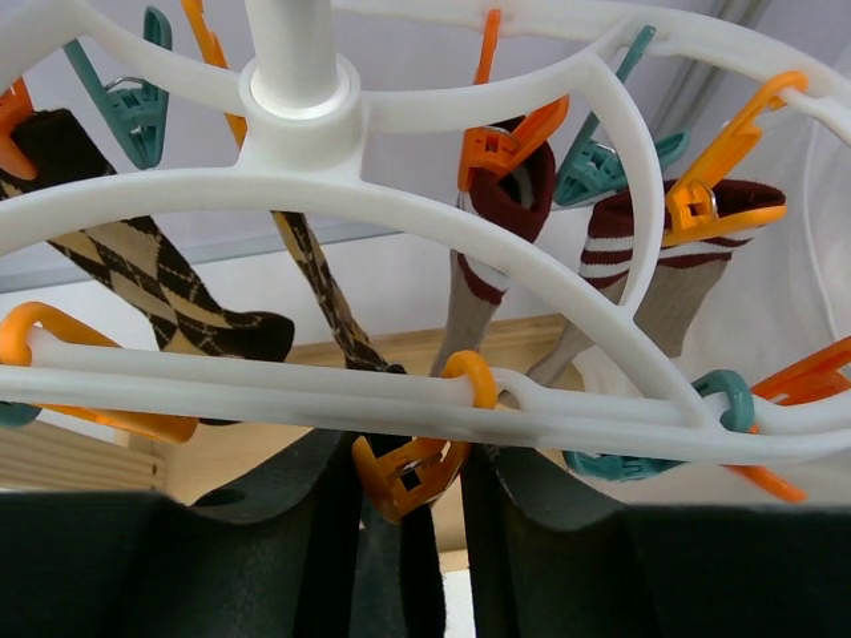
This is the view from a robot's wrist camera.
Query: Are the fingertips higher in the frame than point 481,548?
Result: yes
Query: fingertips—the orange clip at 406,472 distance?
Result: 36 mm
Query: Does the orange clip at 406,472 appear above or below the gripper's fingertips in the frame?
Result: below
